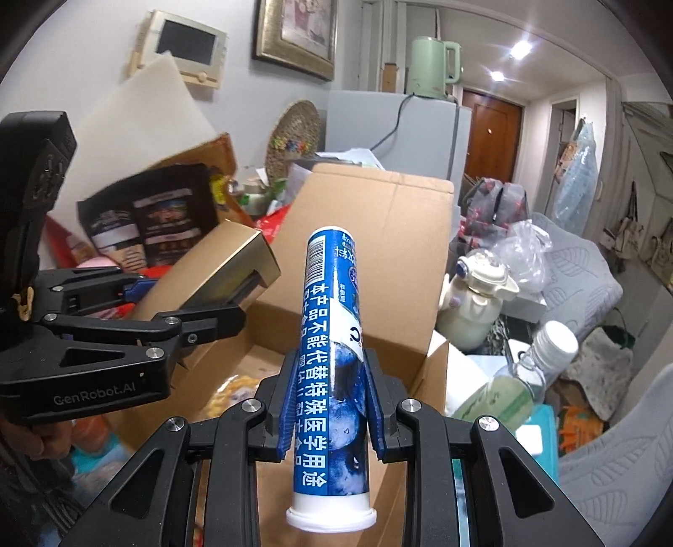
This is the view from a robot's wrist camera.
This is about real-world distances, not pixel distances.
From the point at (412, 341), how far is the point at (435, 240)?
13 cm.
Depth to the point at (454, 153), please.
71 cm.
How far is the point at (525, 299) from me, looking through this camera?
44 cm.
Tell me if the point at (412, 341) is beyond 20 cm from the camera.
Yes.
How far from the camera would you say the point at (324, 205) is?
36 cm.
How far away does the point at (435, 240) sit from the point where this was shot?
31 cm.
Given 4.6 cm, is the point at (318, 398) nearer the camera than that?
No.
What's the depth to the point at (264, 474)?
22 cm.
